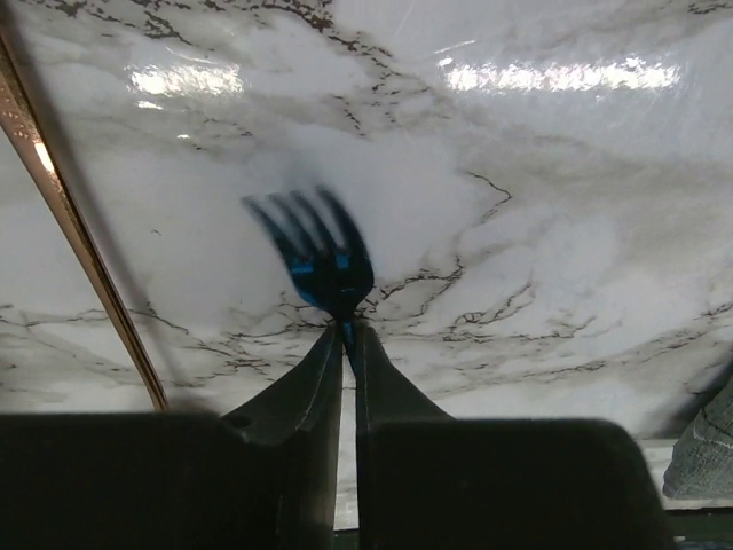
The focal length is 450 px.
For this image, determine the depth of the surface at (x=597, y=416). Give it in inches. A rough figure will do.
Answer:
I'd say 8 inches.
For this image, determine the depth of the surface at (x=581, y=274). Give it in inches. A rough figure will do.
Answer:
I'd say 5 inches.
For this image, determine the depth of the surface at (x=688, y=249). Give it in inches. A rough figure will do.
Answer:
I'd say 5 inches.
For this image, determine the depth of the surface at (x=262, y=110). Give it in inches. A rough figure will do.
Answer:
I'd say 4 inches.
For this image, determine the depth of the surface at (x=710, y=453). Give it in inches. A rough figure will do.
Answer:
I'd say 7 inches.
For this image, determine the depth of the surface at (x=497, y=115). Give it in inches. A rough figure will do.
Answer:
I'd say 4 inches.
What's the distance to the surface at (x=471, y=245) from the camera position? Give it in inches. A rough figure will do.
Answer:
I'd say 5 inches.
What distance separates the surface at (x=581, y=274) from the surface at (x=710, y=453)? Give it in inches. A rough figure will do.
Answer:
It comes to 5 inches.
